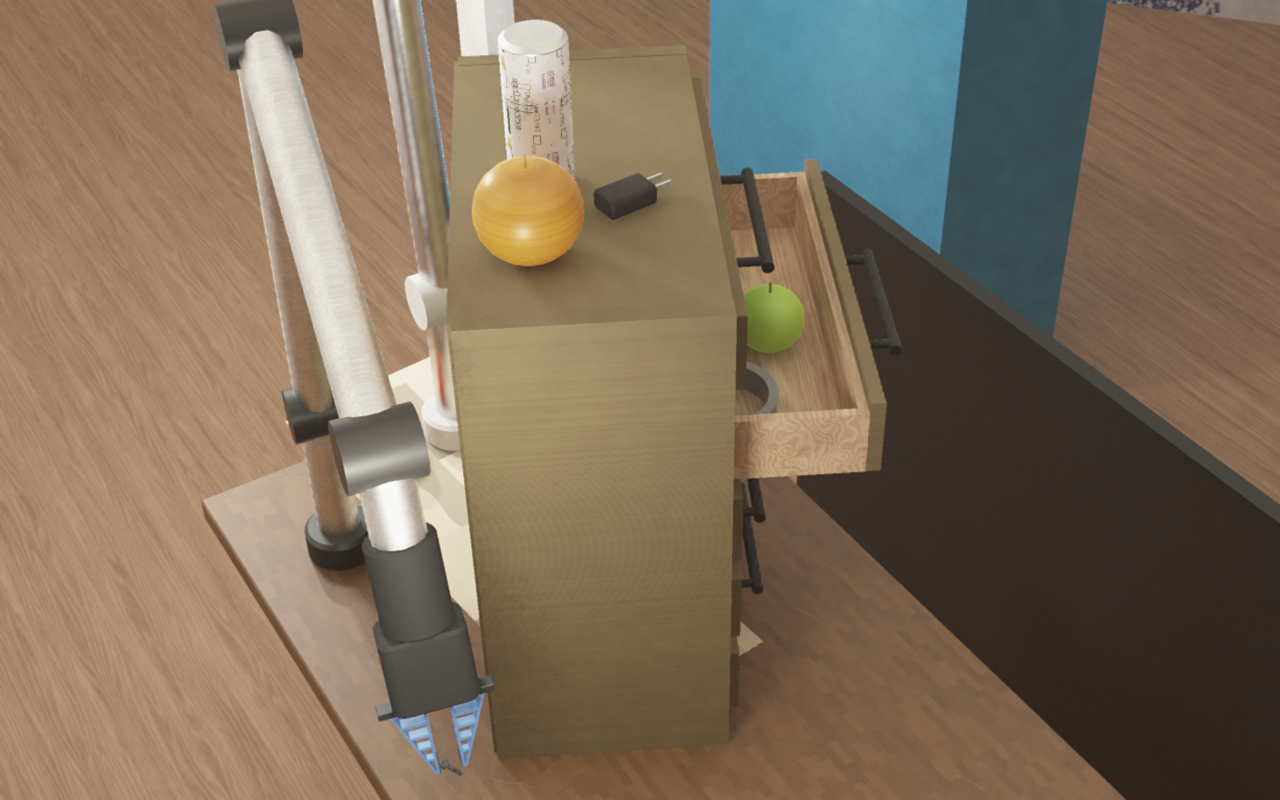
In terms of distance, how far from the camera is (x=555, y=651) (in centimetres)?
146.3

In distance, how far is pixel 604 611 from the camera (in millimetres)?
1437

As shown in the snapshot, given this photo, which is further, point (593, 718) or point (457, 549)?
point (457, 549)

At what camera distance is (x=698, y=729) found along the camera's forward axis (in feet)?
5.050

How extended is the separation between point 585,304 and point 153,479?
1779mm

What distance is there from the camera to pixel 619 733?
153.5 cm

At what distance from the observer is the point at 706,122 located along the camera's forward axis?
4.948 ft

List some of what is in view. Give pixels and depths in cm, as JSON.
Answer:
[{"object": "plug", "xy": [628, 194], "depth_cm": 135.1}]

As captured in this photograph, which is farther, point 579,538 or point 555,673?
point 555,673

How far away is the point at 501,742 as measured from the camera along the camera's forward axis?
5.026 ft

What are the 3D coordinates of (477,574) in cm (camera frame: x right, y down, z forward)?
(-13.2, 14.2, 141.2)

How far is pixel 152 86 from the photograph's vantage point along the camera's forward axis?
12.812 feet

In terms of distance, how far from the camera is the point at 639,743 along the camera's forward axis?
1546 millimetres

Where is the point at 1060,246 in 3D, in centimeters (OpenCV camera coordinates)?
(70.4, -25.7, 290.2)

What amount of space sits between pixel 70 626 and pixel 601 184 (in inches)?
61.12

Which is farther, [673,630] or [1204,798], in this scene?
[1204,798]

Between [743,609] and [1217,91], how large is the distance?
2.563 m

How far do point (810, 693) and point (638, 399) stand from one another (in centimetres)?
43.6
